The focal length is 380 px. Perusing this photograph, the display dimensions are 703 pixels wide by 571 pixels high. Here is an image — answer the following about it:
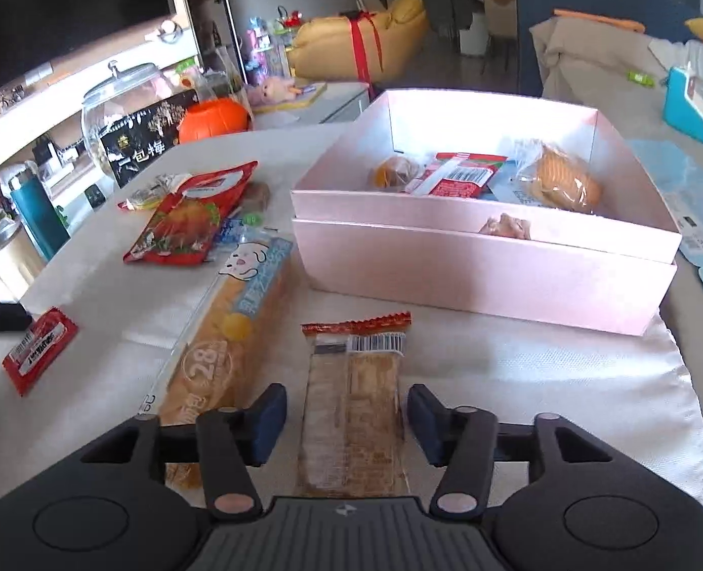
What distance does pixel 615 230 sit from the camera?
0.134 m

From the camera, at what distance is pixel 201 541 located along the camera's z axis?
4.5 centimetres

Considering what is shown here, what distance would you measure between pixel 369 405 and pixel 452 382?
0.173 feet

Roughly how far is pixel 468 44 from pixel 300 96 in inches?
125.22

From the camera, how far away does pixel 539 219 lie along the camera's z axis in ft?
0.482

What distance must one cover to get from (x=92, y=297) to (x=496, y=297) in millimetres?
294

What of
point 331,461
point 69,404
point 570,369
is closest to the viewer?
point 331,461

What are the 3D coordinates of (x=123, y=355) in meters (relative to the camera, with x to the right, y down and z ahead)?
(-0.144, 0.043, 0.205)

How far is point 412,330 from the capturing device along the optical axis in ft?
0.629

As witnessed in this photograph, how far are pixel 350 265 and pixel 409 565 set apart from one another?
0.548 feet

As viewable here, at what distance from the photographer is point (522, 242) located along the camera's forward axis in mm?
155

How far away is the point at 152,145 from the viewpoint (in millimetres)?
703

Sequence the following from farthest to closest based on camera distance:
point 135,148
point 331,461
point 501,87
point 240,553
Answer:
1. point 501,87
2. point 135,148
3. point 331,461
4. point 240,553

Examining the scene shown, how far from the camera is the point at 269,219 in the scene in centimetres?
29.2

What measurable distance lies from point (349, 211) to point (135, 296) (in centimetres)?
17.8

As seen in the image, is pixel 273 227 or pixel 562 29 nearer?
pixel 273 227

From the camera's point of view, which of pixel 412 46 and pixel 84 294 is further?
pixel 412 46

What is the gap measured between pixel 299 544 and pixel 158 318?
0.218 m

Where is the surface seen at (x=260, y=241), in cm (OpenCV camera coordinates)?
(-5.3, -2.6, 21.4)

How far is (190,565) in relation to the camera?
0.039 metres

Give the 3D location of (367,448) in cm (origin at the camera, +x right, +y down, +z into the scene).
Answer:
(0.6, 5.4, 11.8)

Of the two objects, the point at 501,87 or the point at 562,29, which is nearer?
the point at 562,29

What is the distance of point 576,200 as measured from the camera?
210 mm
